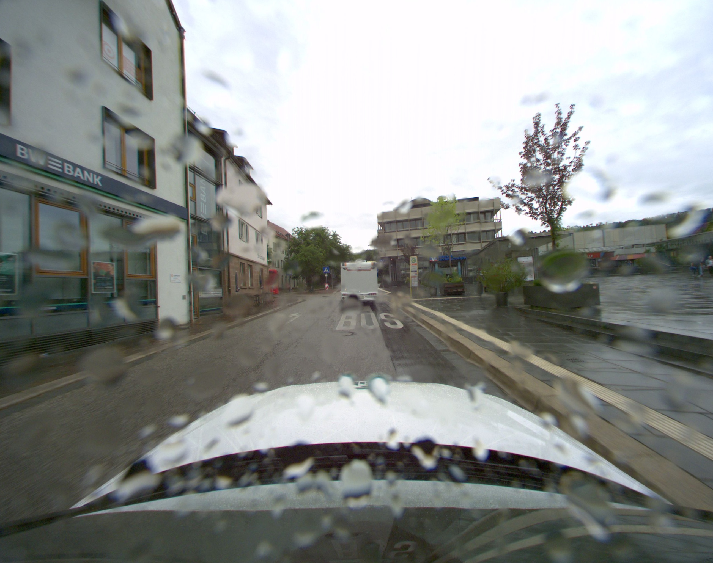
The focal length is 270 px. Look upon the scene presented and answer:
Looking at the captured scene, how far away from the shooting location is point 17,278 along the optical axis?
5779 millimetres

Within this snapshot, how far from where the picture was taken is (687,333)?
4407mm

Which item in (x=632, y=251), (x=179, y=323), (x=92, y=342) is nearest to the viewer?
(x=92, y=342)

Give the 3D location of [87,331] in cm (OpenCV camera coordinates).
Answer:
(-711, 133, 693)

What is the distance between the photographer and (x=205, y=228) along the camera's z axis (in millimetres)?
13255

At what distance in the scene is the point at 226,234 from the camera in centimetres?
1437

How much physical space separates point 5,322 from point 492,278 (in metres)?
13.6

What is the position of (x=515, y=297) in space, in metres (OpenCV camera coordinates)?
(7.98, 0.89, 13.81)

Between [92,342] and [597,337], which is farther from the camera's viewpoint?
[92,342]

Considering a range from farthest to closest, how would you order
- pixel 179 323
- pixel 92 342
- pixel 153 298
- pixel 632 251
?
pixel 632 251 > pixel 179 323 > pixel 153 298 > pixel 92 342

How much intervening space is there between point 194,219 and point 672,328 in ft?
51.2

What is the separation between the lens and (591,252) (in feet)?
193

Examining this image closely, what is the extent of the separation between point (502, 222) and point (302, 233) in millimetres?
35348

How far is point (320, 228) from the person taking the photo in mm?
51962

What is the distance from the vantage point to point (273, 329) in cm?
876

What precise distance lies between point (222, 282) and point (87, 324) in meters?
7.08

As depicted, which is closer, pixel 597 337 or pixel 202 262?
pixel 597 337

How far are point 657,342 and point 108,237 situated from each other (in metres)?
13.5

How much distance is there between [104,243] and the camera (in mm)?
7938

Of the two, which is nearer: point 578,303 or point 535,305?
point 578,303

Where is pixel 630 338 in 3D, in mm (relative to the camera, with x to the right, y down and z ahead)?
(5029, 1089, 4996)

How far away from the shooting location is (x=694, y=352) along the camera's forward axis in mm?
3945

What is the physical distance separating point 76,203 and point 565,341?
11865 mm
